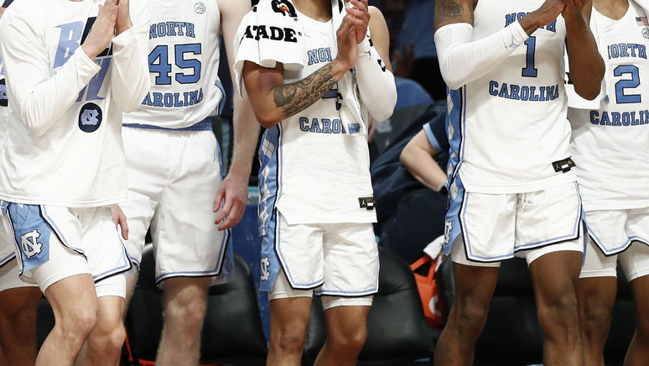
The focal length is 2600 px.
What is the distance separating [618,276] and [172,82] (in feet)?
10.6

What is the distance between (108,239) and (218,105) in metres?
1.46

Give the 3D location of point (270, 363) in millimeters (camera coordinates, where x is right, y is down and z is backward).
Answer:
(-217, 726, -10479)

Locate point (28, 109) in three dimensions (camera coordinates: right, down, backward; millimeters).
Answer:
(-1068, -265, -9419)

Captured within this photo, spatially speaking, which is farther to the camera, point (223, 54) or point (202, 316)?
point (223, 54)

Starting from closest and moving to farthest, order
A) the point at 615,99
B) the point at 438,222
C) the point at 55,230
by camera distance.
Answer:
the point at 55,230 → the point at 615,99 → the point at 438,222

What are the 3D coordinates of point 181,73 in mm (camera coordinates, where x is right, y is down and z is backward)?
(-603, -462, -11007)

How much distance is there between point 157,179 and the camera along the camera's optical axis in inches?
431

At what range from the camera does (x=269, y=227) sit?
10.5 metres

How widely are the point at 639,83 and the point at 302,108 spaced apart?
1.83 m

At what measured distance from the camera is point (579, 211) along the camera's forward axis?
34.8 feet

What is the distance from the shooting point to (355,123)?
1072 centimetres

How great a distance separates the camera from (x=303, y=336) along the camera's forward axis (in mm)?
10506

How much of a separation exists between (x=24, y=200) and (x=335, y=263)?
1.46 meters

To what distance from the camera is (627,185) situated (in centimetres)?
1124

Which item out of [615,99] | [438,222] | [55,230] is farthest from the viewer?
[438,222]

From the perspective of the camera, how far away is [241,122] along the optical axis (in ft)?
36.2

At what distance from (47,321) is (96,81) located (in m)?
2.59

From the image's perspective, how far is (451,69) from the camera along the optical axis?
10.4m

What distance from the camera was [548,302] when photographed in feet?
34.1

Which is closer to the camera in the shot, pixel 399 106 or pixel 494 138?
pixel 494 138

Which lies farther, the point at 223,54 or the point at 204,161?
the point at 223,54

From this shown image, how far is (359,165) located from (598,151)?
1.22m
